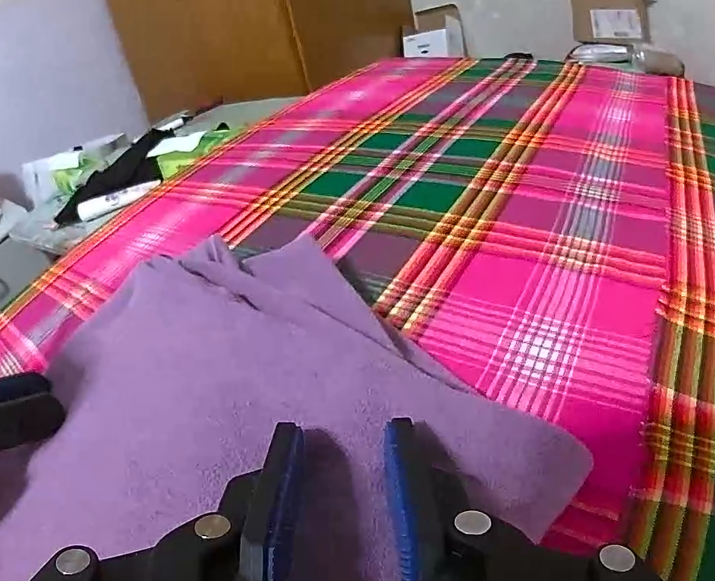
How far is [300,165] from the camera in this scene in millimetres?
369

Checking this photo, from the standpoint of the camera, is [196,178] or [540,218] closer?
[540,218]

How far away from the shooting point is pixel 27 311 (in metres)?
0.291

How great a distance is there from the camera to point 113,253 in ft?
1.060

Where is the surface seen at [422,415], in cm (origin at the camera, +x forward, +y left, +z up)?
(13.0, -1.9, -3.5)

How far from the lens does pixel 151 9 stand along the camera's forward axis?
1.148 metres

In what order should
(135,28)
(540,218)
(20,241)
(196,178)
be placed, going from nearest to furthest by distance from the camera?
(540,218)
(196,178)
(20,241)
(135,28)

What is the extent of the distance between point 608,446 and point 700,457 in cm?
3.7

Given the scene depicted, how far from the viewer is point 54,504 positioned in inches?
5.33

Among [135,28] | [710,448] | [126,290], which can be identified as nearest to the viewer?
[710,448]

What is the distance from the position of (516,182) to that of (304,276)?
0.159 meters

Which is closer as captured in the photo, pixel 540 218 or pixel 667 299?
pixel 667 299

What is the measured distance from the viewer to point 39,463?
0.498 ft

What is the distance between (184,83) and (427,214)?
131.6 cm

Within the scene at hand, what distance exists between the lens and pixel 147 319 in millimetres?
191

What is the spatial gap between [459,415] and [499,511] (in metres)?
0.030

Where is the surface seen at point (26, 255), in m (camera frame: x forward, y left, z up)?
(0.894, 0.766, 0.091)

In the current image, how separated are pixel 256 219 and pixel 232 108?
0.859 meters

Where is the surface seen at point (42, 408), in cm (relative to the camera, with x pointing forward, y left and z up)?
(15.8, 13.0, -4.7)

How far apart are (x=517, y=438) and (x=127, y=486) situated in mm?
124

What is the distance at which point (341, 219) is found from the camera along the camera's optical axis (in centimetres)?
28.7

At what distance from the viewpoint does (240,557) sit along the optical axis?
0.227ft

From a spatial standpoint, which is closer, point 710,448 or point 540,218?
point 710,448
